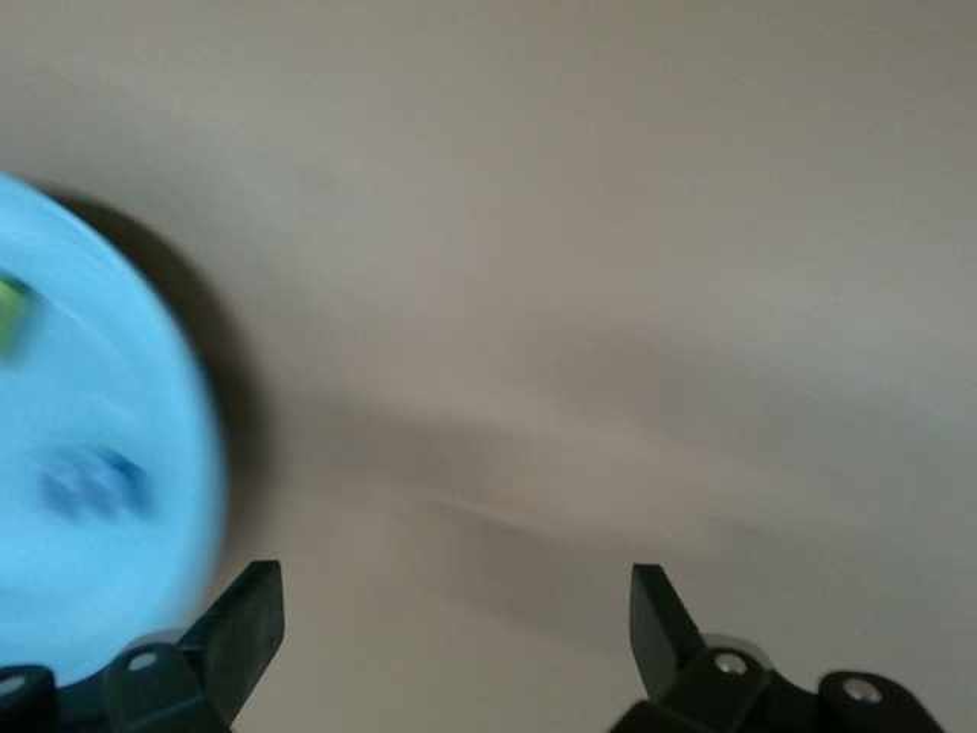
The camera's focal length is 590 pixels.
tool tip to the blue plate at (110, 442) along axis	5.9 cm
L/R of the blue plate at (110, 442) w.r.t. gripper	Left
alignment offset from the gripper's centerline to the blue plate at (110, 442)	Left 13.4 cm / up 3.1 cm
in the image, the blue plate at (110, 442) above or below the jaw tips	Above
